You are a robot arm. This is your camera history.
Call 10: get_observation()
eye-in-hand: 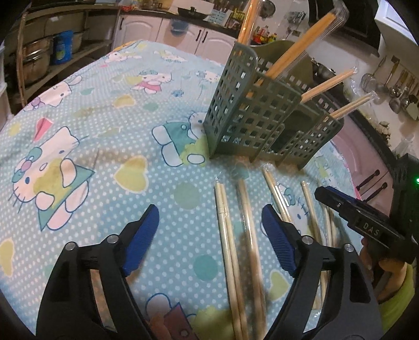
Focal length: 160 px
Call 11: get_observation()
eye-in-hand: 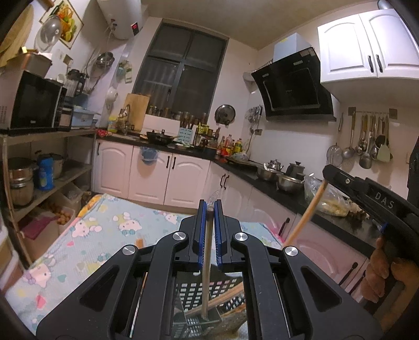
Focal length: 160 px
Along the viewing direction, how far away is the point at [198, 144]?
About 212.4 cm
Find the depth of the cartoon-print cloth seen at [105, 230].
About 39.9 cm
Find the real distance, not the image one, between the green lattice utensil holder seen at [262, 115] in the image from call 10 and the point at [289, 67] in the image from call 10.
About 5.8 cm
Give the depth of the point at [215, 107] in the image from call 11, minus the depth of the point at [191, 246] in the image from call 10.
207.8 cm
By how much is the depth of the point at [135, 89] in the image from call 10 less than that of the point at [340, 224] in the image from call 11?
19.1 cm
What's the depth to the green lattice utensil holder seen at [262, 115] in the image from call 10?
About 15.2 cm
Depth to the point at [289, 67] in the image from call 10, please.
About 10.7 cm
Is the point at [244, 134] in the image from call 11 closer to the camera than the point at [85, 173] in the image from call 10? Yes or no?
No
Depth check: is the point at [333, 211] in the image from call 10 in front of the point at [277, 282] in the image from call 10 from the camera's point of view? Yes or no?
No
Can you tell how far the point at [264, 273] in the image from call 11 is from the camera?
About 5.3 cm
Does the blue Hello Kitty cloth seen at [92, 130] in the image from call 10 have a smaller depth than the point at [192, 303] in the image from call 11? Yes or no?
Yes
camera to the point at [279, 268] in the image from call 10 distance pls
About 12.4 cm
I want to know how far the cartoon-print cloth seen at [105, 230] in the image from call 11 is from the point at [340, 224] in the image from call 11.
About 80.1 cm
